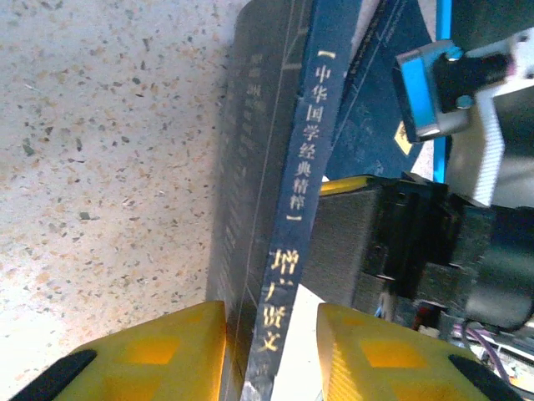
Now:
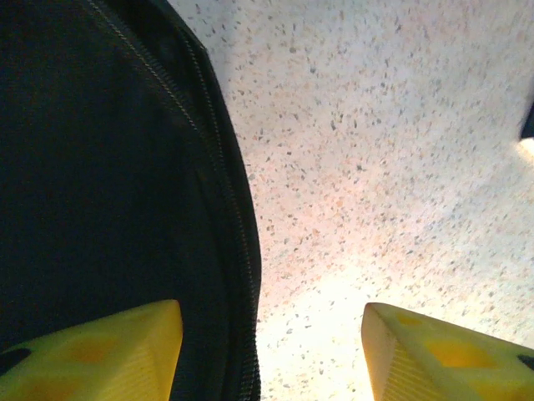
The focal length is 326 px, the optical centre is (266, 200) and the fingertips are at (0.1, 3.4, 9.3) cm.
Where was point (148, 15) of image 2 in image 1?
out of view
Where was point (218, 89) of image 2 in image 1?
out of view
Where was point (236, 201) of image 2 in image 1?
out of view
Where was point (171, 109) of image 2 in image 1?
out of view
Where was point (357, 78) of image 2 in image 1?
[86, 62]
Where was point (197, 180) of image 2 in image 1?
out of view
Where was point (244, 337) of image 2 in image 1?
out of view
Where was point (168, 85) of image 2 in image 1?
out of view
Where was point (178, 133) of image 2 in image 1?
out of view
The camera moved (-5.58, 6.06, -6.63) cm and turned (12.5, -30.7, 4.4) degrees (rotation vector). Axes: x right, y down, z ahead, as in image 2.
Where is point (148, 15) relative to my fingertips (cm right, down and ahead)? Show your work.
Same point in image 1: out of view, so can't triangulate
Depth by eye ~ 11.2 cm
Right of the camera = (x - centre x) * depth / focal length = (148 - 266) * 11.2 / 326 = -4.1 cm
Down from the camera = (y - centre y) * depth / focal length = (15 - 200) * 11.2 / 326 = -6.4 cm
Offset = (right, down, depth) - fingertips = (-4.1, -6.4, 11.2) - (0.1, 3.4, 9.3) = (-4.2, -9.8, 1.9) cm
Between the fingers? no
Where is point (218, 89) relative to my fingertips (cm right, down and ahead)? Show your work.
Same point in image 1: out of view, so can't triangulate
Depth by eye ~ 11.6 cm
Right of the camera = (x - centre x) * depth / focal length = (218 - 266) * 11.6 / 326 = -1.7 cm
Down from the camera = (y - centre y) * depth / focal length = (89 - 200) * 11.6 / 326 = -3.9 cm
Offset = (right, down, depth) - fingertips = (-1.7, -3.9, 11.6) - (0.1, 3.4, 9.3) = (-1.8, -7.3, 2.3) cm
Between the fingers? no
